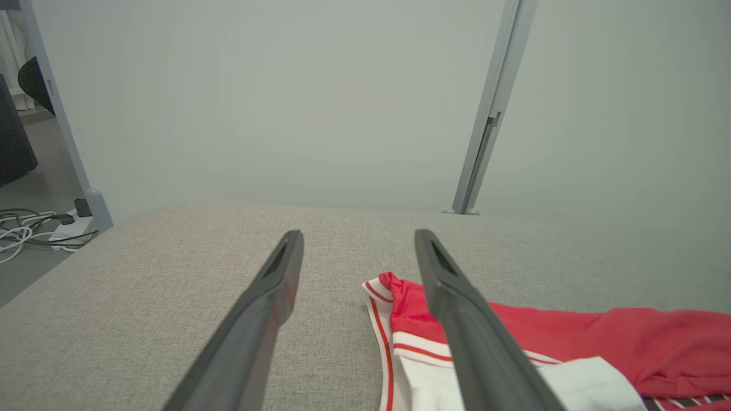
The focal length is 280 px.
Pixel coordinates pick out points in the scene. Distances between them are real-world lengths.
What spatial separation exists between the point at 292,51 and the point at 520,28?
0.50 m

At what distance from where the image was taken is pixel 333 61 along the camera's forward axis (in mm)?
607

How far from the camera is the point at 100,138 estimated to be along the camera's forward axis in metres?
0.66

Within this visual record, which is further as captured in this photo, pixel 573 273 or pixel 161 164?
pixel 161 164

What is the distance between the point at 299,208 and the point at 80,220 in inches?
44.33

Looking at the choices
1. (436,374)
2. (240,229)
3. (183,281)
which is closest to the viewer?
(436,374)

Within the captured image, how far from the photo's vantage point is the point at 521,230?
1.413ft

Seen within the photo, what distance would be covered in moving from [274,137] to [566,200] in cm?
82.7

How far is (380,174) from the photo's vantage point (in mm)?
735

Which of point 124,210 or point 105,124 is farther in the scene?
point 124,210

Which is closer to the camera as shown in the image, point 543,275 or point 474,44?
point 543,275

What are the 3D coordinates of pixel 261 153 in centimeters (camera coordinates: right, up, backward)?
(-26.3, 15.7, -69.5)

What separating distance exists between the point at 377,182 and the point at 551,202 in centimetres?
51.2

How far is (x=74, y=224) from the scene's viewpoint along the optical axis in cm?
97.6

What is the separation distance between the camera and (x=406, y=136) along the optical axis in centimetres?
69.0

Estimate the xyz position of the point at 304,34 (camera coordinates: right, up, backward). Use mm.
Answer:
(-130, 384, -580)

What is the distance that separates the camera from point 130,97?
0.62 m

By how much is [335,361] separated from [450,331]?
0.17 m

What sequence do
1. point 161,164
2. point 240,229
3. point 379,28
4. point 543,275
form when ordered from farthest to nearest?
1. point 161,164
2. point 379,28
3. point 240,229
4. point 543,275

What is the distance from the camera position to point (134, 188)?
72.4 centimetres

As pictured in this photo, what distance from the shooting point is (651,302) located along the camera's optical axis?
297 millimetres

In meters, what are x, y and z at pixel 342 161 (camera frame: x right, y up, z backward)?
(-0.060, 0.141, -0.713)

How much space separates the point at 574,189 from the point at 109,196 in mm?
1291
